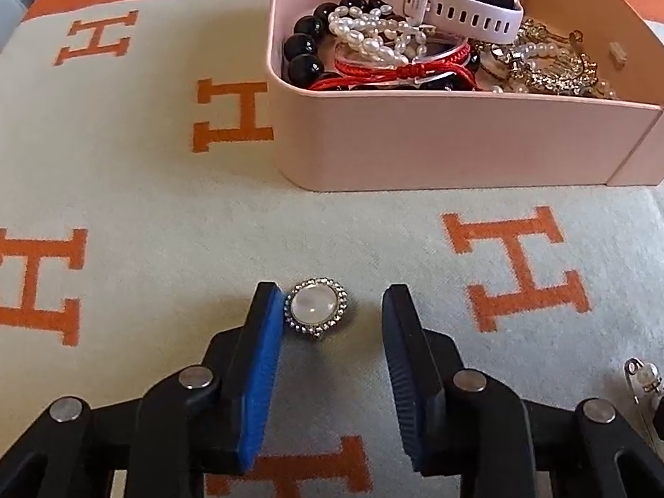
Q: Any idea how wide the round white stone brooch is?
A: 2.0 cm.
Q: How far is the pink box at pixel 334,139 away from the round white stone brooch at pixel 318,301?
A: 4.9 cm.
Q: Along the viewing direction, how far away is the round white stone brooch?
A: 12.9 cm.
